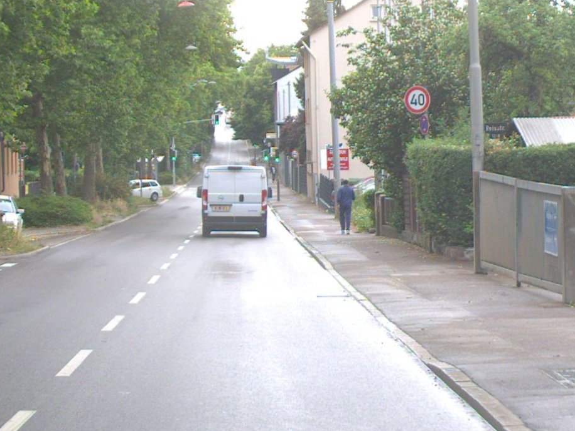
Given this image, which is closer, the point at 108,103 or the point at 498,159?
the point at 498,159

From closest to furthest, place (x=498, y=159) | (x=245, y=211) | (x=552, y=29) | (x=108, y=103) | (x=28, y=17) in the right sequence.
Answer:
(x=498, y=159)
(x=552, y=29)
(x=28, y=17)
(x=245, y=211)
(x=108, y=103)

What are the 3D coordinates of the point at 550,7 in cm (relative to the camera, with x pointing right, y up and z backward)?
(555, 434, -4537)

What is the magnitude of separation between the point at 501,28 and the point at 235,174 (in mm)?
22020

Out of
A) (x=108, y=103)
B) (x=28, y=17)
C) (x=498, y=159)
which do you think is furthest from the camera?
(x=108, y=103)

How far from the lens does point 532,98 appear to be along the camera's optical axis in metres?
49.3

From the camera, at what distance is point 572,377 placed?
56.9ft

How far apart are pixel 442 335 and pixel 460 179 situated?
19.8 m

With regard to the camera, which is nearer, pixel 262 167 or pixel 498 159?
pixel 498 159

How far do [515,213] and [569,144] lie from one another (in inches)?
245

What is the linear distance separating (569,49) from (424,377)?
90.3 ft

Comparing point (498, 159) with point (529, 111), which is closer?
point (498, 159)

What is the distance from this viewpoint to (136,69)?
77751mm

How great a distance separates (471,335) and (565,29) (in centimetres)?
2384

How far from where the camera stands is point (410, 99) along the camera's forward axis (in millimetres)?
54676

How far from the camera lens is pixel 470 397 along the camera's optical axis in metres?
16.6

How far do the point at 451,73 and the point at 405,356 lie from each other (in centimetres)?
3438

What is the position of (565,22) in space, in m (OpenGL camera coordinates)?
(5.98, 4.12, -46.35)

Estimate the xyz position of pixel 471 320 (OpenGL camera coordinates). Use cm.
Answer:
(220, -125, -2570)

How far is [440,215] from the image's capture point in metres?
45.7

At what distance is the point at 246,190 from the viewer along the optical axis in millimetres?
66084

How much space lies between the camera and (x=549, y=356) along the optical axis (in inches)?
772

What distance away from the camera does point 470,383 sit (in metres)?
17.1
